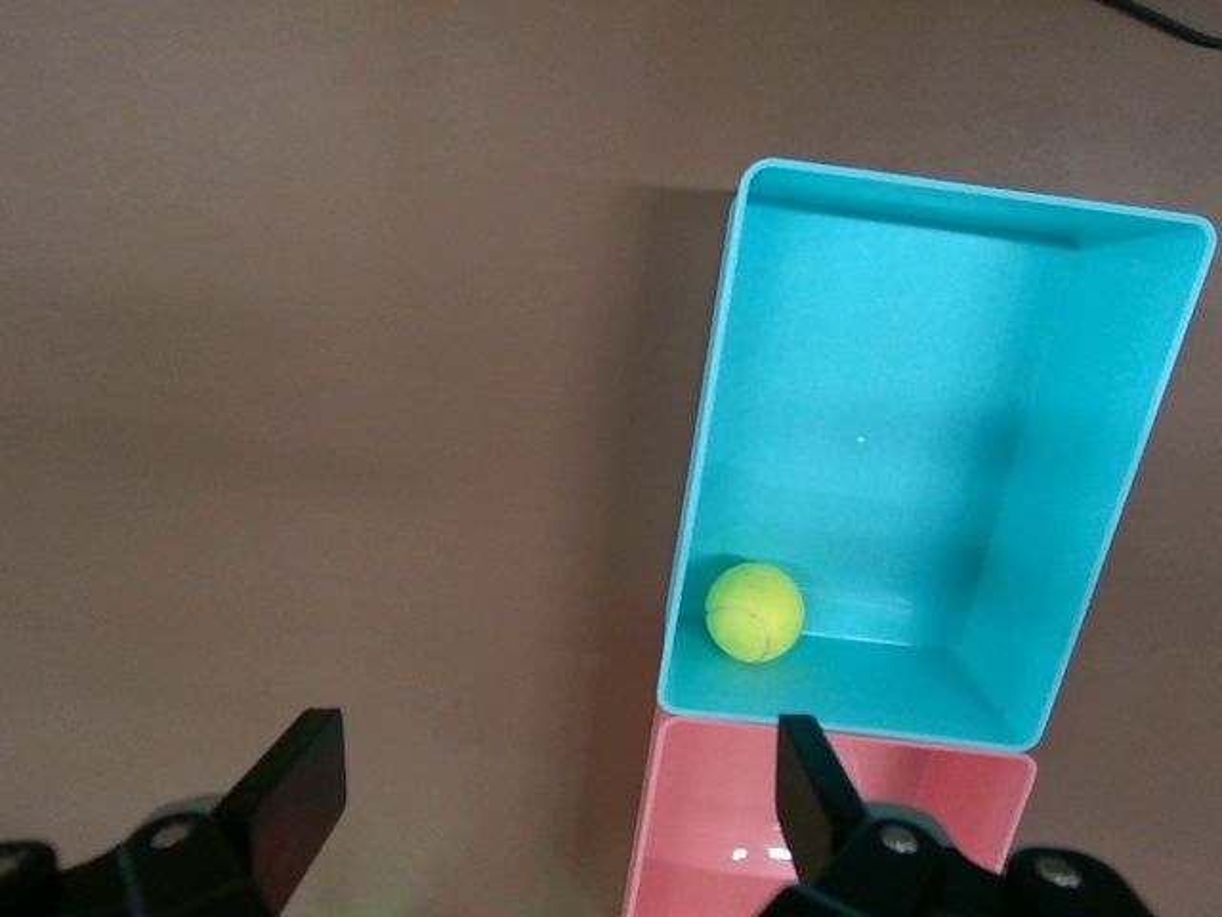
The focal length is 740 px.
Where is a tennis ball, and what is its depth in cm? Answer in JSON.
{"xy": [755, 608], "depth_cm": 47.8}
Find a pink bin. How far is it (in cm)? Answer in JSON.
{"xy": [718, 805], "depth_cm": 58.2}
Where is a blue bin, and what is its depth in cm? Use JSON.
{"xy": [697, 461], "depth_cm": 41.4}
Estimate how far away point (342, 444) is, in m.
0.50
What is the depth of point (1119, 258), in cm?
42.2
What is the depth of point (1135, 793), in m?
0.57
